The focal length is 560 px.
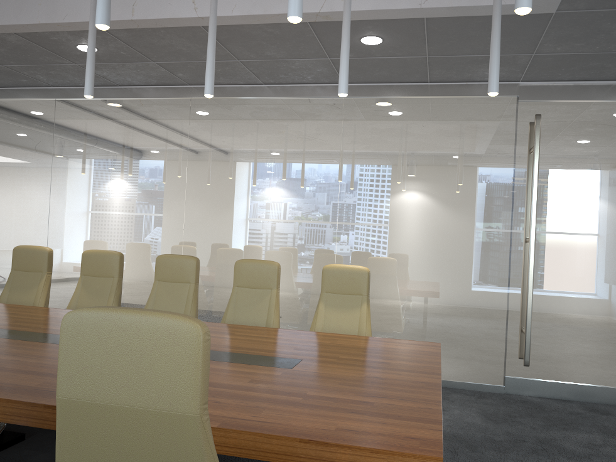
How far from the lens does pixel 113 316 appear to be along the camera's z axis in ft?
5.01

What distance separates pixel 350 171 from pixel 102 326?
5.36m

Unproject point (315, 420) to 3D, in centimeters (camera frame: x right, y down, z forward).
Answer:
(3, 76, 223)

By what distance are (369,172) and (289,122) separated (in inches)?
46.6

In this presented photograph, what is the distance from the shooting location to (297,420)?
2.22 m

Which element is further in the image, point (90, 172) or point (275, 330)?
point (90, 172)

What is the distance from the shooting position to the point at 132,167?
24.1 feet

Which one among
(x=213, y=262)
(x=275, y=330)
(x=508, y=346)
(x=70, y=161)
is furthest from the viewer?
(x=70, y=161)

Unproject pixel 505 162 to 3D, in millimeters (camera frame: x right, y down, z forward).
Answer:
(2230, -771, 6282)

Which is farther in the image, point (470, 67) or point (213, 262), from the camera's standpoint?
point (213, 262)

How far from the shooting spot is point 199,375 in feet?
4.81

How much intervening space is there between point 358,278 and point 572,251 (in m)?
2.77

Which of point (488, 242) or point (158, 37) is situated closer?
point (158, 37)

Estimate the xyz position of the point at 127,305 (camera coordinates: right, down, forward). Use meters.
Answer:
(-2.37, 0.98, 7.32)

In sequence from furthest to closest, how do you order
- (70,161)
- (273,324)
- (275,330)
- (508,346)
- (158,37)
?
(70,161) → (508,346) → (158,37) → (273,324) → (275,330)

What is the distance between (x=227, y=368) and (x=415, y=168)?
4.14 meters

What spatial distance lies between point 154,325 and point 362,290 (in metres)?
3.54

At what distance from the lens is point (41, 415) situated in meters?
2.28

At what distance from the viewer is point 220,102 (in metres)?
7.09

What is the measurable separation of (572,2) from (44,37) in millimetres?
4868

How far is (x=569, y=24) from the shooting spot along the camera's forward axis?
15.0ft

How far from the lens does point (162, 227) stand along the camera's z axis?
7234 mm

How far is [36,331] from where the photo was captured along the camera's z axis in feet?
12.4
